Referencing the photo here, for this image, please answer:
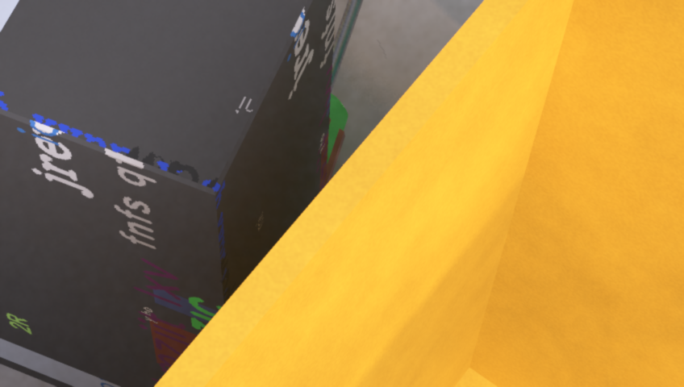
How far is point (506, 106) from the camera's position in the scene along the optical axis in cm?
31.2

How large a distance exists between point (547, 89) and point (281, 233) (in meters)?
0.095

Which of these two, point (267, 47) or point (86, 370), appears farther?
point (86, 370)

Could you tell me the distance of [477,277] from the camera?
1.308ft

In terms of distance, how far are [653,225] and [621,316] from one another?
4.7cm

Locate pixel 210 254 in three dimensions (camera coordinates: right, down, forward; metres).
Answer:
(-0.028, 0.013, 0.346)

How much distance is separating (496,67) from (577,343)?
151 mm

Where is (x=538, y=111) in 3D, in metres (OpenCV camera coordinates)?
(0.041, -0.017, 0.343)

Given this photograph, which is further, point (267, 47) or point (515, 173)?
point (515, 173)

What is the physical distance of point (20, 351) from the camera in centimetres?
45.9

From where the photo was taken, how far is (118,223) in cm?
35.1

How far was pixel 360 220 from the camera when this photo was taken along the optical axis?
267 millimetres

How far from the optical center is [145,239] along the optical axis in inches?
13.90

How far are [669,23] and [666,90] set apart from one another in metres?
0.020

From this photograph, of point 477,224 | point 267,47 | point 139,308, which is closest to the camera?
point 267,47

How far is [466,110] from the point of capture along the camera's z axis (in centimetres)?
28.6

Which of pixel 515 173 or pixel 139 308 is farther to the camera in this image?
pixel 139 308

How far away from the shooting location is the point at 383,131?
26.5cm

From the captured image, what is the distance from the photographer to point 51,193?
35.2 centimetres

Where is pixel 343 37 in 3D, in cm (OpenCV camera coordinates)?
(0.0, -4.9, 51.8)

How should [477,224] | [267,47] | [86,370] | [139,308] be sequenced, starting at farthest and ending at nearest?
[86,370], [139,308], [477,224], [267,47]

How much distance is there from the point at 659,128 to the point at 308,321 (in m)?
0.090

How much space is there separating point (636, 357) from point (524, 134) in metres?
0.088
